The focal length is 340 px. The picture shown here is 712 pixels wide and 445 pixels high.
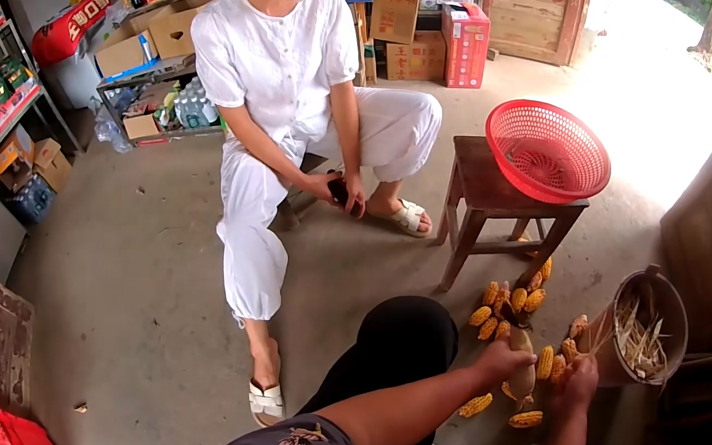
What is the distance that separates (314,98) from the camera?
0.899m

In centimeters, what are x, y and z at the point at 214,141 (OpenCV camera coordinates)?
(-75.6, -42.2, 164.8)

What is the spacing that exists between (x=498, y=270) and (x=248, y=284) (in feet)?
2.691

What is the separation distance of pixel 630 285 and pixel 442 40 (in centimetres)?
151.2

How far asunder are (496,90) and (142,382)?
7.469 feet

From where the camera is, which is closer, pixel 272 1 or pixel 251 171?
pixel 272 1

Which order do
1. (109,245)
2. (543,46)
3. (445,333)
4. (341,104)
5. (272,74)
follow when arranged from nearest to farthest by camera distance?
(445,333) < (272,74) < (341,104) < (109,245) < (543,46)

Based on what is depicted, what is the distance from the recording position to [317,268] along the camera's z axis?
3.785 ft

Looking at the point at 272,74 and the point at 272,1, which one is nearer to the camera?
the point at 272,1

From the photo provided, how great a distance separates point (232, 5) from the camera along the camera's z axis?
65.0 cm

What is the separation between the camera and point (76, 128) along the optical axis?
6.297 feet

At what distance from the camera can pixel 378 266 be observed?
112.7 centimetres

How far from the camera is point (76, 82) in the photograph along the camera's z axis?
1691mm

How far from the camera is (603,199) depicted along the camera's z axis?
1305 millimetres

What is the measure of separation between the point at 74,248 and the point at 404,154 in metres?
1.624

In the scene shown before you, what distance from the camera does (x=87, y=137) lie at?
183.5 cm

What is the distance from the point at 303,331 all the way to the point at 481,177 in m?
0.693

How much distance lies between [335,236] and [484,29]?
1.275 m

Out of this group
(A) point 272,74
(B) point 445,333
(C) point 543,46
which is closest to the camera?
(B) point 445,333

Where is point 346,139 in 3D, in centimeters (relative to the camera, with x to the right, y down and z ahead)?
(-2.6, -23.9, 95.0)

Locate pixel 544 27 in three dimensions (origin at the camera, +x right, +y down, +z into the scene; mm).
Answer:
(1297, -1291, 1737)

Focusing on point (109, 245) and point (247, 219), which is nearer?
point (247, 219)

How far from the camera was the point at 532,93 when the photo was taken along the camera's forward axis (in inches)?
72.36
